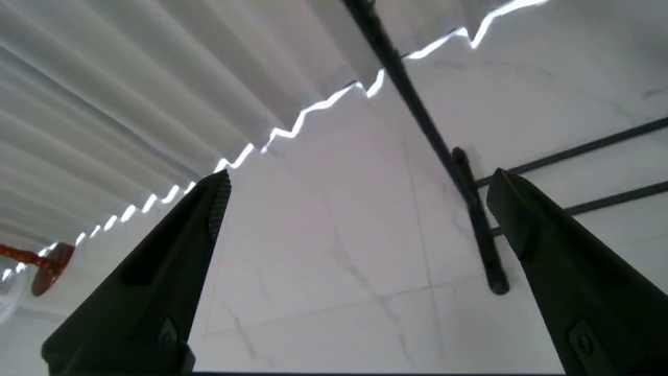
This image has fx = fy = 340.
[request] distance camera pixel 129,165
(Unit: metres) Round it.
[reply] About 1.58 metres.
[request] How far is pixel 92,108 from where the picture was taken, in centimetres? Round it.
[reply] About 131 centimetres.
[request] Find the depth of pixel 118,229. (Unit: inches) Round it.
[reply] About 74 inches.
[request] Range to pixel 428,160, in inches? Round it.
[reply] About 39 inches.
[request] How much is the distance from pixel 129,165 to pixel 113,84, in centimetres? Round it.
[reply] About 47 centimetres.
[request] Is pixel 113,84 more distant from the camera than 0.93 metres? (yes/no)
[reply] Yes.
